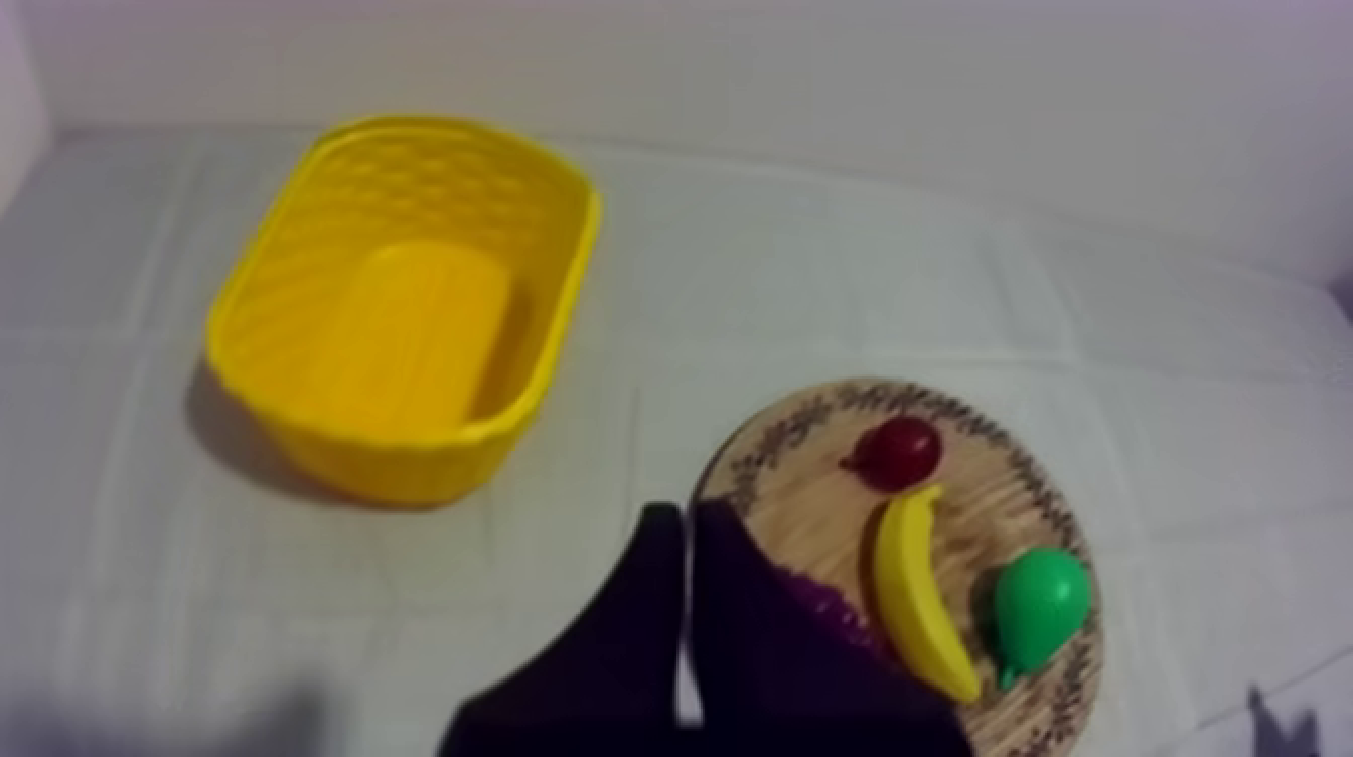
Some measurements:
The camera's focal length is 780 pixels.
* **the small red fruit width, estimated (cm):** 5.9
* **farther from camera (the banana vs the small red fruit):** small red fruit
